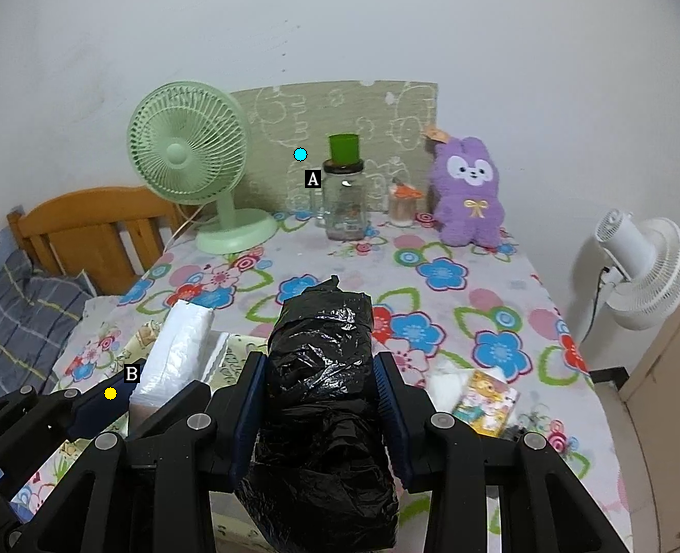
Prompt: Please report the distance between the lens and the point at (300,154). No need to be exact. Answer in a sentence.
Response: The camera is separated from the point at (300,154) by 25 inches.

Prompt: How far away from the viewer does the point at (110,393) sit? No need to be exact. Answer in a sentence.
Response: Along the camera's viewing axis, the point at (110,393) is 4 inches out.

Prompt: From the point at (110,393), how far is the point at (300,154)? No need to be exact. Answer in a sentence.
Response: The distance of the point at (110,393) from the point at (300,154) is about 24 inches.

